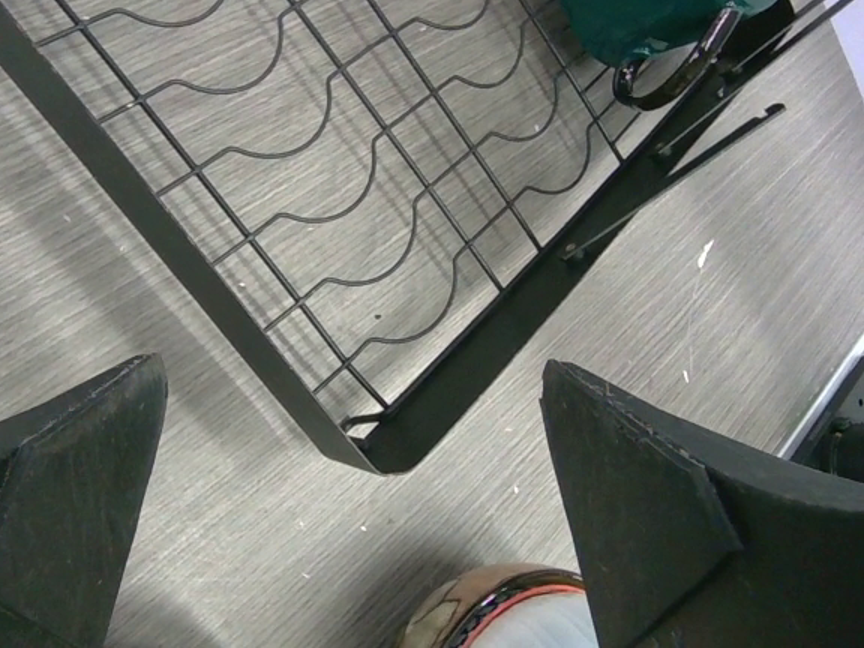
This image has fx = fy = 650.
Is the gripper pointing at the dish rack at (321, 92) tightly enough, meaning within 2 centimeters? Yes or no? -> no
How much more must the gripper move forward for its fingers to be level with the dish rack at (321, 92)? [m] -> I'd say 0.183 meters.
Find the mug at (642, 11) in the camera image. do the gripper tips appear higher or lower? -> In the camera image, the gripper tips appear lower than the mug at (642, 11).
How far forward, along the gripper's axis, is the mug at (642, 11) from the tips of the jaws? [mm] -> It's 242 millimeters.
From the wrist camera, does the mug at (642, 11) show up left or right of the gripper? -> Right, I think.
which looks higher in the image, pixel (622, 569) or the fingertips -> In the image, the fingertips appear higher than pixel (622, 569).
